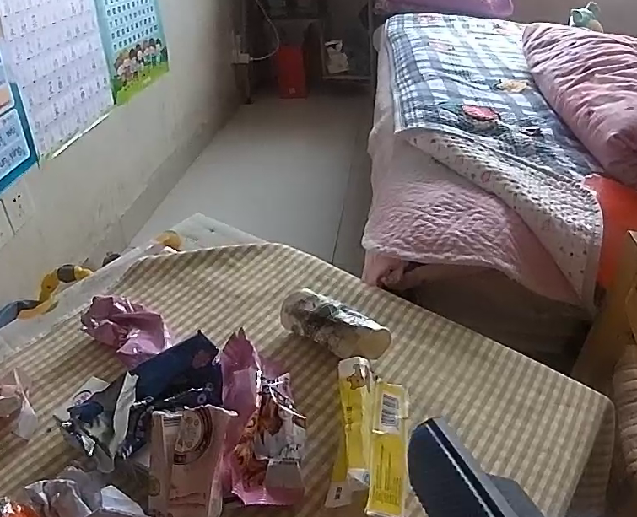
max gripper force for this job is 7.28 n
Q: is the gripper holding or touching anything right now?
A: no, it doesn't look like it's holding anything.
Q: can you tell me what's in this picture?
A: a table with a checked cloth has crumpled wrappers and empty packaging on it, with a bed and some wall posters in the background.
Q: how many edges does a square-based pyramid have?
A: eight edges
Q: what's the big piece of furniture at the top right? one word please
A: bed
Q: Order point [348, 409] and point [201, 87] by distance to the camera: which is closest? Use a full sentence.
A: In the depth comparison of point [348, 409] and point [201, 87], the closer one is point [348, 409].
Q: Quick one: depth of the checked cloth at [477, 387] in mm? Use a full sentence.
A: The distance between the lens and the checked cloth at [477, 387] is 430mm.
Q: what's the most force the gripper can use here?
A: the gripper can use up to 7.28 n.
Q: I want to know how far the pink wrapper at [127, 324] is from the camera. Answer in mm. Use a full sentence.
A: The distance from the camera to the pink wrapper at [127, 324] is 462mm.
